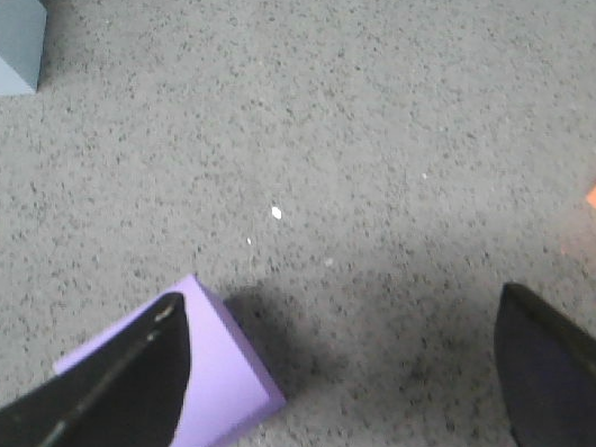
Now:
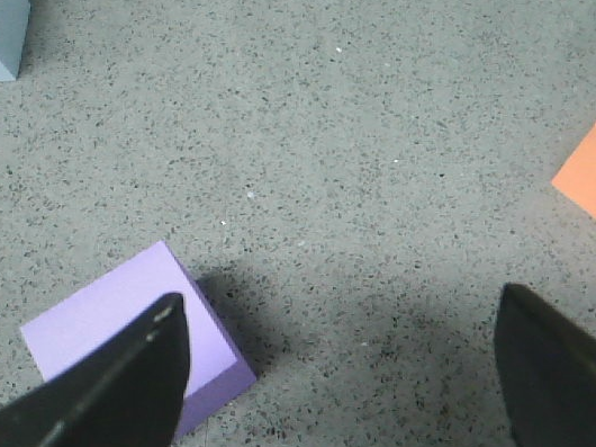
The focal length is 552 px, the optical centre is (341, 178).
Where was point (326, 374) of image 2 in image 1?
[356, 396]
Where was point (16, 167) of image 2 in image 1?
[40, 184]
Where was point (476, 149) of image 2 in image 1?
[507, 162]
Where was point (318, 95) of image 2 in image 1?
[344, 106]
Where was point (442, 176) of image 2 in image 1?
[472, 191]
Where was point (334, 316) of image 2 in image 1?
[363, 338]
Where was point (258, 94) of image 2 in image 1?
[281, 105]
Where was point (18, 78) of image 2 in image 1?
[38, 90]
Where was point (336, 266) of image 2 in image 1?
[364, 285]
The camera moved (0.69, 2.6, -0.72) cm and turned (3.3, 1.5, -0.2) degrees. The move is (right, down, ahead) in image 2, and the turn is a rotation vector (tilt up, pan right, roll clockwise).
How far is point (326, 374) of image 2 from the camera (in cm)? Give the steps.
Match in image 1: (356, 396)
Lens distortion: small
Without the rotation = (356, 396) rotated by (-3.3, -1.5, 0.2) degrees = (341, 434)
Shift in y = 434 − 374 = 60 px
Pixels from centre = 434 − 178 = 256 px
Depth = (focal length × move down − pixels from centre × move ahead) ÷ shift = (552 × 2.6 − 256 × (-0.72)) ÷ 60 = (1435.2 − (-184.32)) ÷ 60 = 1619.52 ÷ 60 = 27.0 cm
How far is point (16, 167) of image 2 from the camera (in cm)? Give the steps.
Match in image 1: (40, 184)
Lens distortion: small
Without the rotation = (40, 184) rotated by (-3.3, -1.5, 0.2) degrees = (20, 215)
Shift in y = 215 − 167 = 48 px
Pixels from centre = 215 − 178 = 37 px
Depth = (focal length × move down − pixels from centre × move ahead) ÷ shift = (552 × 2.6 − 37 × (-0.72)) ÷ 48 = (1435.2 − (-26.64)) ÷ 48 = 1461.84 ÷ 48 = 30.5 cm
